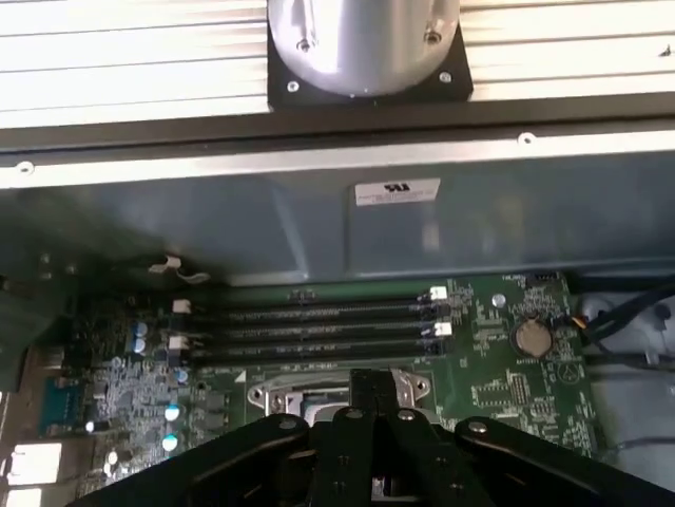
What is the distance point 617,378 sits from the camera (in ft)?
0.816

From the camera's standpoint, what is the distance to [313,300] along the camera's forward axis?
25.1cm

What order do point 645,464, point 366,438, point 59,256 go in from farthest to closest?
point 645,464 → point 59,256 → point 366,438

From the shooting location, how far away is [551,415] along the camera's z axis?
0.753 feet

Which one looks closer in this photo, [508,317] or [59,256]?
[59,256]

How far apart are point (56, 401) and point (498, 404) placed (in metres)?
0.245

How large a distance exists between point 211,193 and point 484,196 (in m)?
0.103

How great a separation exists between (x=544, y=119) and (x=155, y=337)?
229 millimetres

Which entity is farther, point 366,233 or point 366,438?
point 366,233

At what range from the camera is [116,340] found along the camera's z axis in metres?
0.247

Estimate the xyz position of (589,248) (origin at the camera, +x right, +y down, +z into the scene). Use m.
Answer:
(0.137, -0.005, 0.226)

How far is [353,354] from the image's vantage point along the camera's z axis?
9.45 inches

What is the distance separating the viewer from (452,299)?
250 mm

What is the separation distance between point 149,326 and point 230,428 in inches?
2.97

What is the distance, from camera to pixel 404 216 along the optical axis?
172mm

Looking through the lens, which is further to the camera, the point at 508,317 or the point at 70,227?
the point at 508,317

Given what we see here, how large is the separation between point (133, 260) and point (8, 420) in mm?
100

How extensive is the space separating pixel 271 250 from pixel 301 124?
0.343ft

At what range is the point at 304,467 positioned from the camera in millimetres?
106

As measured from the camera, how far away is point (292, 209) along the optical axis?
16.3cm

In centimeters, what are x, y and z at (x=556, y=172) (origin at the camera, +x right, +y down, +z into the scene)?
(7.6, -3.0, 14.5)

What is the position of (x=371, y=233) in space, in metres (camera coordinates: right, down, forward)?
(0.015, -0.011, 0.188)

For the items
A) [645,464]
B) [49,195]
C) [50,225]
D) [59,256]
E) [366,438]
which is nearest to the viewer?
[366,438]
